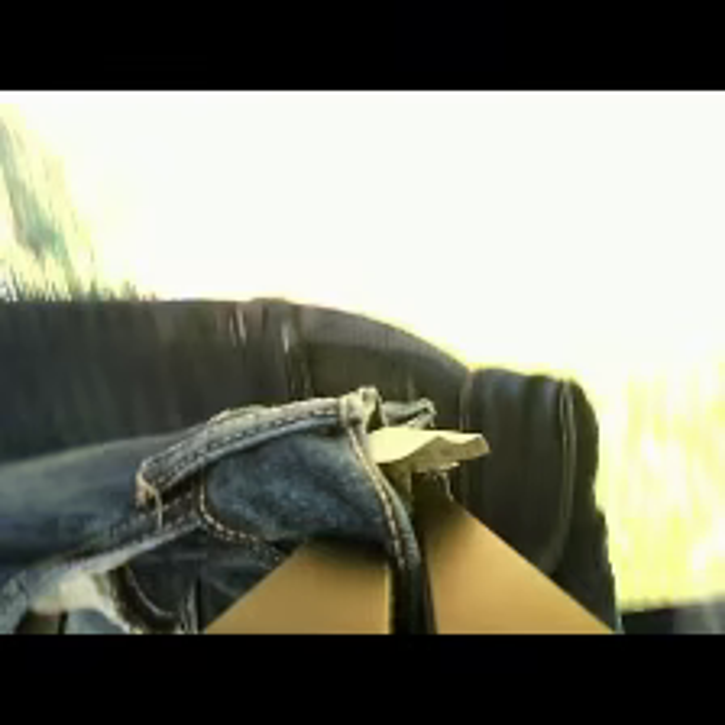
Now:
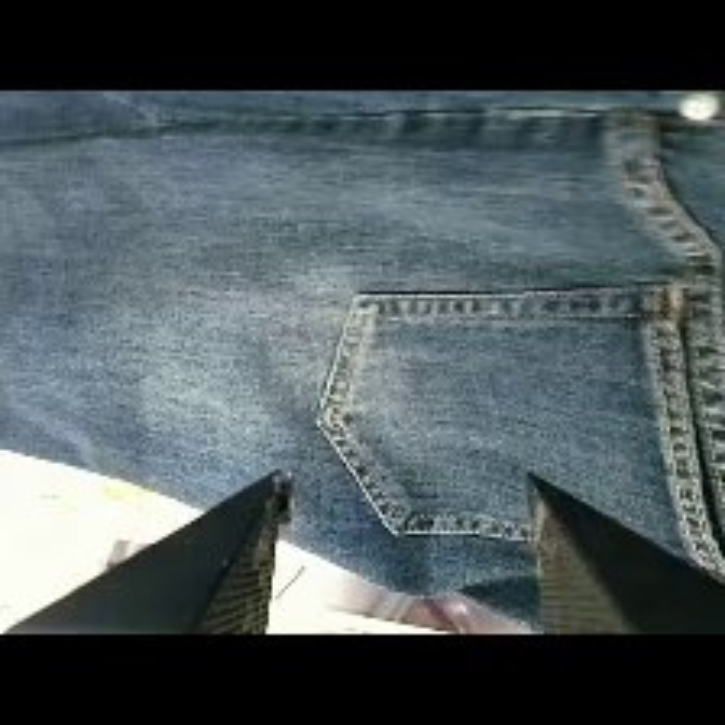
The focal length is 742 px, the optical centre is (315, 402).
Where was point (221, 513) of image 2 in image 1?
on the gripper
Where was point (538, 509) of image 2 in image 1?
on the gripper
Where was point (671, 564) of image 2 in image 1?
on the gripper
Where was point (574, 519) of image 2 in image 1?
on the gripper
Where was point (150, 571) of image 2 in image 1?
on the gripper
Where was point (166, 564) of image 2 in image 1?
on the gripper
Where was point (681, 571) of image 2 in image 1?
on the gripper
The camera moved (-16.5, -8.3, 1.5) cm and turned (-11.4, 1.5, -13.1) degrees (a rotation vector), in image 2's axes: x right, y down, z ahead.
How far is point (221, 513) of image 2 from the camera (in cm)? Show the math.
Same point in image 1: it moves with the camera, so can't triangulate
Depth by eye ≈ 14.1 cm
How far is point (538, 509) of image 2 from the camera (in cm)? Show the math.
Same point in image 1: it moves with the camera, so can't triangulate
Depth by eye ≈ 15.0 cm
